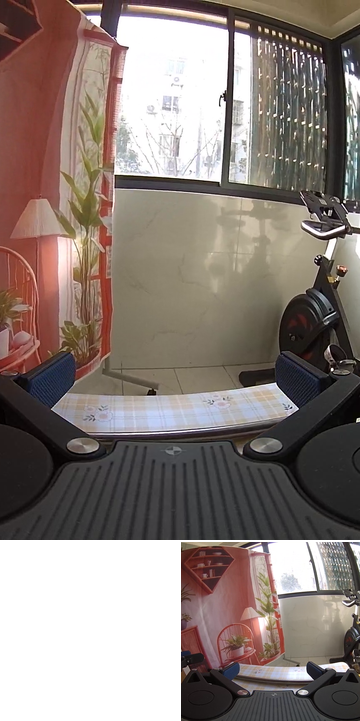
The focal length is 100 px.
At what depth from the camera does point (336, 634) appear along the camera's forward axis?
1338 millimetres

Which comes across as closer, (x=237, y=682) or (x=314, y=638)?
(x=237, y=682)

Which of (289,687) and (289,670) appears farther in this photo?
(289,670)

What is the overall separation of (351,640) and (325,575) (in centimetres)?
105.6

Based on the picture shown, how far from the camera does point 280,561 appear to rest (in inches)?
54.96

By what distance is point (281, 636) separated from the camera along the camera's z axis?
1.409 metres

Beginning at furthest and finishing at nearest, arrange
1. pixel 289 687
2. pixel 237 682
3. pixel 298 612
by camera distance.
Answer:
pixel 298 612
pixel 237 682
pixel 289 687

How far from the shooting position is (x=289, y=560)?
4.434 feet

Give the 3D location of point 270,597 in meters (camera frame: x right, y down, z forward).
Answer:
(-0.006, -0.417, 1.233)

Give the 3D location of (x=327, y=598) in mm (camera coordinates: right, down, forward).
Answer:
(806, -493, 1260)

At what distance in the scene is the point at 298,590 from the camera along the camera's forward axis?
146.5cm

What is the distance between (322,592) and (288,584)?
1.767 ft

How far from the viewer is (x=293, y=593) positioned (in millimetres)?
1485

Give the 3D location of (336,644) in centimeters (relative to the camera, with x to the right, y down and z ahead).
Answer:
(103.5, 19.4, 137.4)

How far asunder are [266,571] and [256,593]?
1.173ft

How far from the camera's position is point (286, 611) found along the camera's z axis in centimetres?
147.9

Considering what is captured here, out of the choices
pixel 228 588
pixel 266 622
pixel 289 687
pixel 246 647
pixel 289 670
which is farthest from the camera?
pixel 266 622

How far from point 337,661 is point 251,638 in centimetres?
124.3

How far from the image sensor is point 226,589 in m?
0.852

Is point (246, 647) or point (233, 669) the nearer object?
point (233, 669)

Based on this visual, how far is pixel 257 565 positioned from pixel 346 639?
1494 mm

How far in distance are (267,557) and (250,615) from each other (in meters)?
0.877

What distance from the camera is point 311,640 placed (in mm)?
1481
